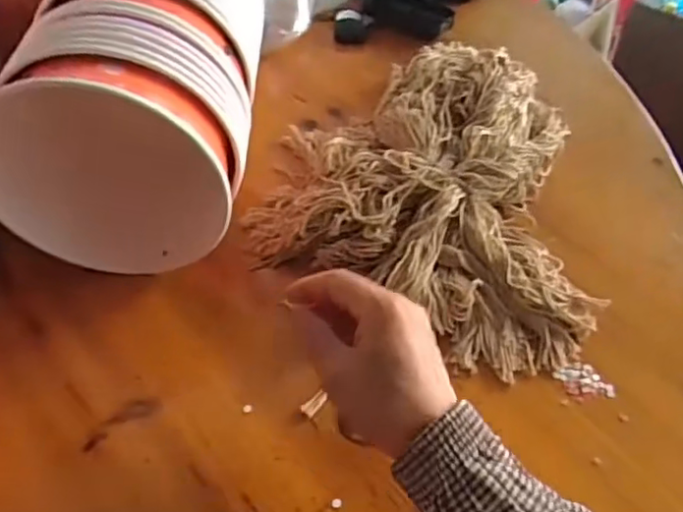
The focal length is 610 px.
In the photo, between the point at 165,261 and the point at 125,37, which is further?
the point at 165,261

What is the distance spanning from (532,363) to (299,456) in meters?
0.174

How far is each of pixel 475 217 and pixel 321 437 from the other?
0.681 feet

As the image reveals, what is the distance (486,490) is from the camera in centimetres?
28.2

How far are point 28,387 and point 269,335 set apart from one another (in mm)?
159

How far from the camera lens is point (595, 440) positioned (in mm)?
387

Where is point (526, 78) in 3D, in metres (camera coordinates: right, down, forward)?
(0.177, -0.171, 0.572)

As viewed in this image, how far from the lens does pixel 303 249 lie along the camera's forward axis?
0.479 meters

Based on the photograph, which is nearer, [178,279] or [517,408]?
[517,408]

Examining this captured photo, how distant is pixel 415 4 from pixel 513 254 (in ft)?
1.326

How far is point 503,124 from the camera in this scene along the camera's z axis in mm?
541

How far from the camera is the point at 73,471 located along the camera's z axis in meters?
0.386

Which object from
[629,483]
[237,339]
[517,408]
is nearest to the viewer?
[629,483]

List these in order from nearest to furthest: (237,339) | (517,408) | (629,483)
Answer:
(629,483) → (517,408) → (237,339)

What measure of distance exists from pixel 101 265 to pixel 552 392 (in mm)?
346

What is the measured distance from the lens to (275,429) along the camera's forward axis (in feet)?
1.308

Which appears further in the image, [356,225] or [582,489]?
[356,225]

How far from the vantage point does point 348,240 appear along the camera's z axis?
1.560 ft

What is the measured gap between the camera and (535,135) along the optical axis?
0.579m

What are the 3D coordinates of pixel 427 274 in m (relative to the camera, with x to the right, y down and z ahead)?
(0.065, 0.014, 0.452)

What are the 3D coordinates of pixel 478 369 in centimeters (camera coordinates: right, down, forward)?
(9.7, 8.1, 42.2)

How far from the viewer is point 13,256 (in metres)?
0.512

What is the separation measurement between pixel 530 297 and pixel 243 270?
0.222 meters
